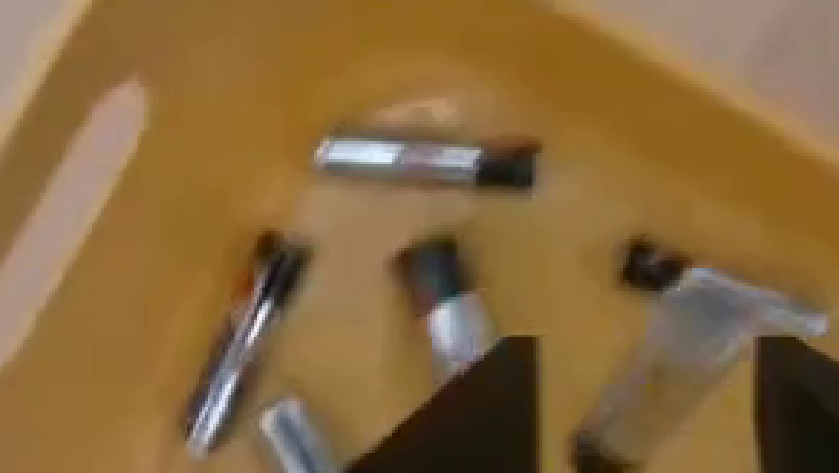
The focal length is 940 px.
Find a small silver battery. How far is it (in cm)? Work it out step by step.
Location: (390, 157)
Endpoints: (315, 152), (534, 169)
Apparent size = sqrt((534 - 315)^2 + (169 - 152)^2) = 220 px
Actual size ≈ 4.4 cm
Distance = focal length * actual size / apparent size = 940 * 4.4 / 220 = 18.8 cm
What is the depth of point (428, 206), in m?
0.19
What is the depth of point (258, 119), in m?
0.18
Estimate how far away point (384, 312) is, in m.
0.19
